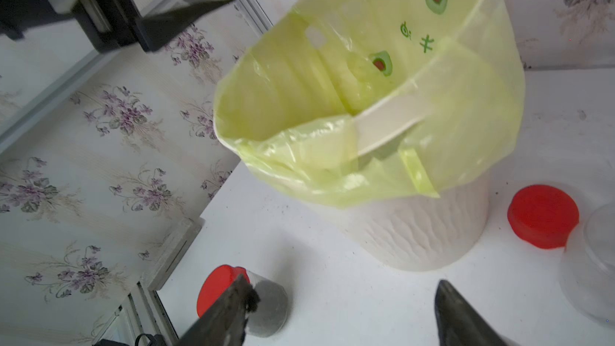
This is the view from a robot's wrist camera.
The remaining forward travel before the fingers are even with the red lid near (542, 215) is 17.5 centimeters.
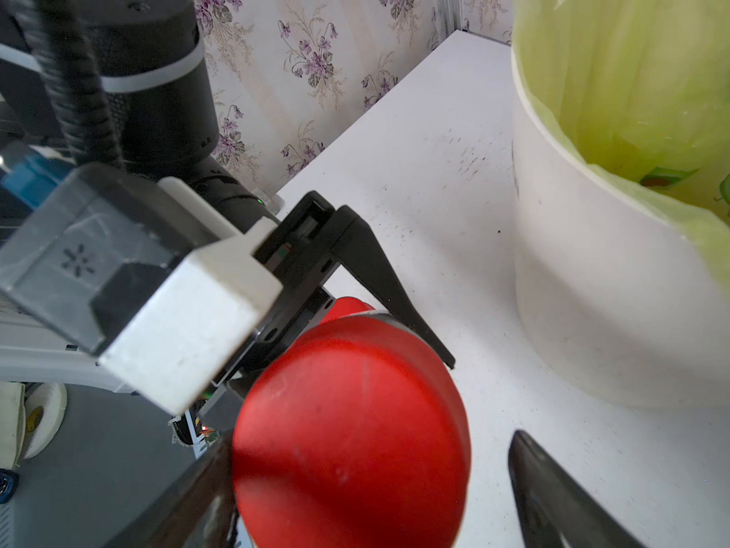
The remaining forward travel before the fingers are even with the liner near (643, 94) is 22.5 centimeters.
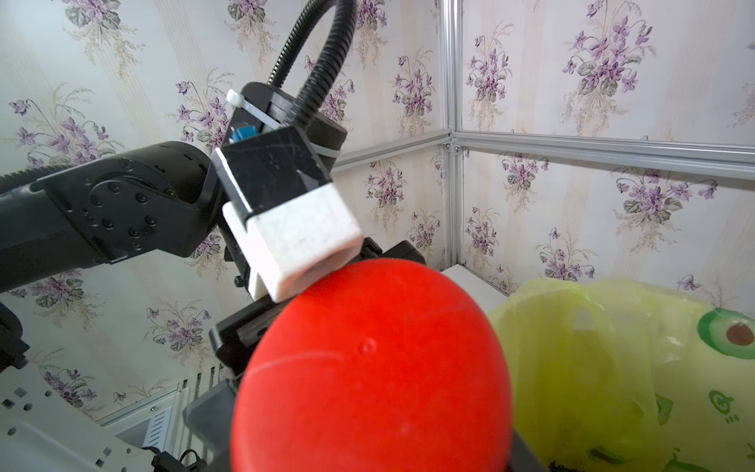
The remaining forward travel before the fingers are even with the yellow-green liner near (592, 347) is 14.2 centimeters.
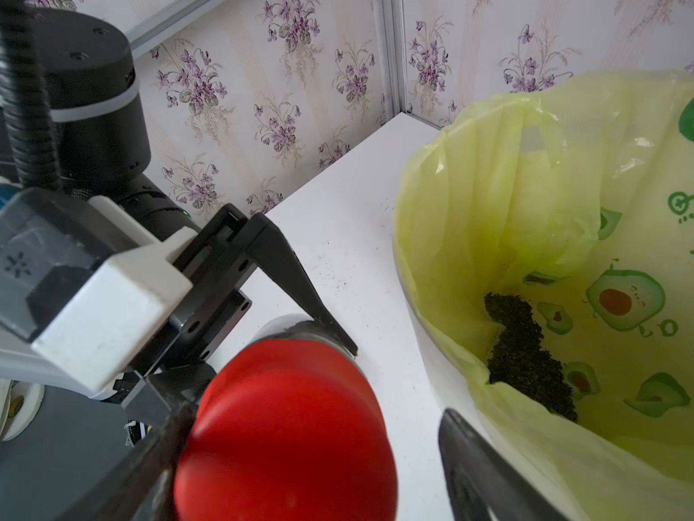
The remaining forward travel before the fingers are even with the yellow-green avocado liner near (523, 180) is 22.4 centimeters.
